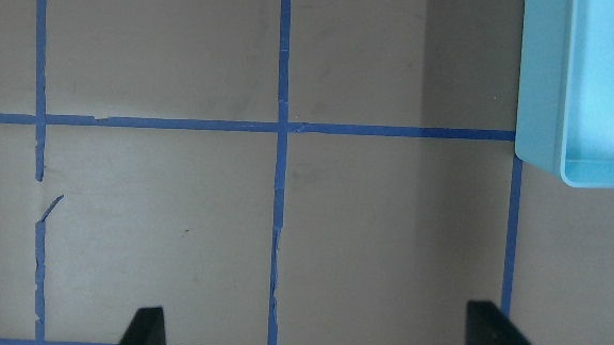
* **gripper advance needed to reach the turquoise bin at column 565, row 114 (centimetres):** 24.2
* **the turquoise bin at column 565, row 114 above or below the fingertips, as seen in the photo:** above
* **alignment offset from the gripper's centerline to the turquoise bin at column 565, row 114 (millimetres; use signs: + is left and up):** -221, 54
